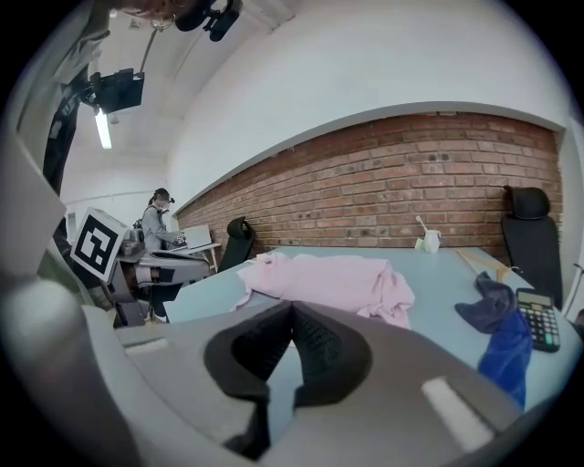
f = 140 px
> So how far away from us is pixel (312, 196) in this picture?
~83.4 centimeters
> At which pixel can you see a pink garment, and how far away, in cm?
(333, 278), 32.7 centimeters
